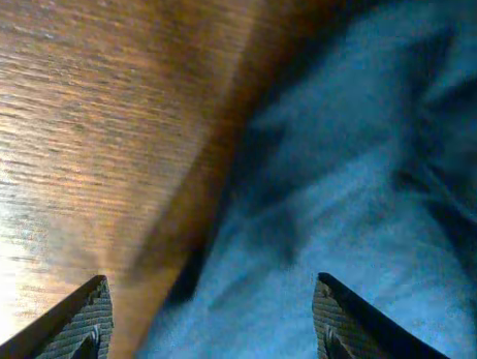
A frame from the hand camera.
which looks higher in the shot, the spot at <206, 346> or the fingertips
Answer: the fingertips
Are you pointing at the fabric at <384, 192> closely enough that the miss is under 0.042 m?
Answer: no
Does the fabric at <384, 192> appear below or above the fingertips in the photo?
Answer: above
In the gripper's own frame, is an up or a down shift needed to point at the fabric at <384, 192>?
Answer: up
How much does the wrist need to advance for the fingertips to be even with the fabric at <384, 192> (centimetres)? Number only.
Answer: 1.3
